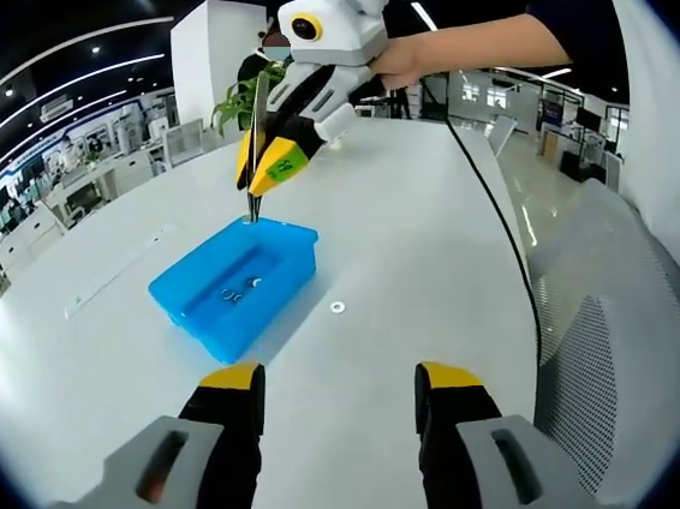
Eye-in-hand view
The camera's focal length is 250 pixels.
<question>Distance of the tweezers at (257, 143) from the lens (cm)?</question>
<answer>about 17.5 cm</answer>
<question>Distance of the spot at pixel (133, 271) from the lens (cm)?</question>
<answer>about 31.1 cm</answer>
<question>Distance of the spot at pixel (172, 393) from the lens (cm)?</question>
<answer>about 16.8 cm</answer>
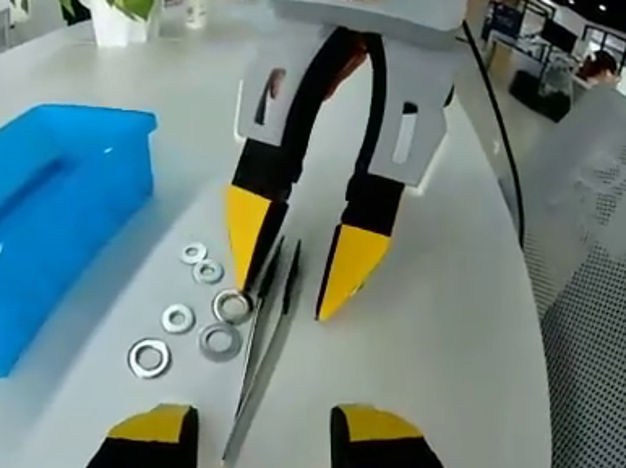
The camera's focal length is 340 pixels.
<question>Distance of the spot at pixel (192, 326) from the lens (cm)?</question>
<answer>about 14.3 cm</answer>
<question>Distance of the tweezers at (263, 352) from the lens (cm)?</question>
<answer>about 14.1 cm</answer>
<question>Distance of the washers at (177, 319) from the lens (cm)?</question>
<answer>about 14.4 cm</answer>
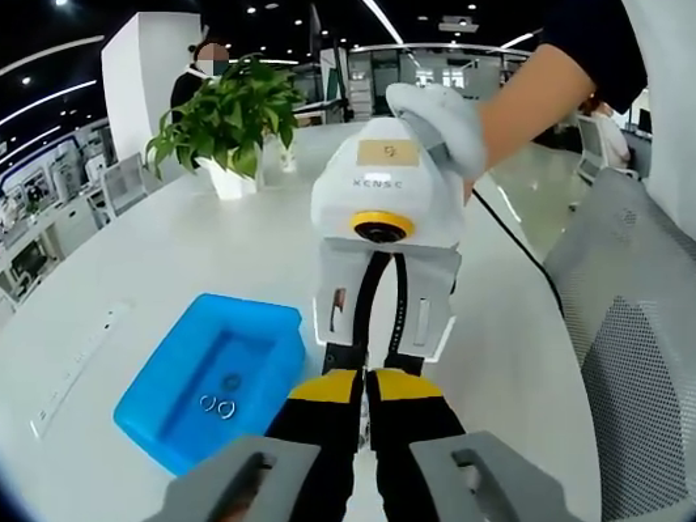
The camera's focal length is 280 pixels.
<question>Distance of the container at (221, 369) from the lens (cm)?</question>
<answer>about 23.8 cm</answer>
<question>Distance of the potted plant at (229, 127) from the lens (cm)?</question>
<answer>about 48.5 cm</answer>
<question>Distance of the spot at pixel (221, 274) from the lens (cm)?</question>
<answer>about 37.8 cm</answer>
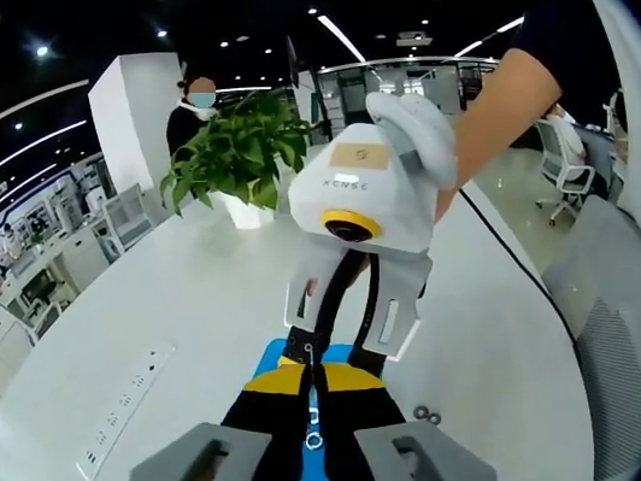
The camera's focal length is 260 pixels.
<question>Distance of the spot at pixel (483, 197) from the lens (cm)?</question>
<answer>about 55.9 cm</answer>
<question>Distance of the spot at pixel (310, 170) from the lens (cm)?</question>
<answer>about 10.6 cm</answer>
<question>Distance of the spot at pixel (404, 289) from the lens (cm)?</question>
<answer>about 14.3 cm</answer>
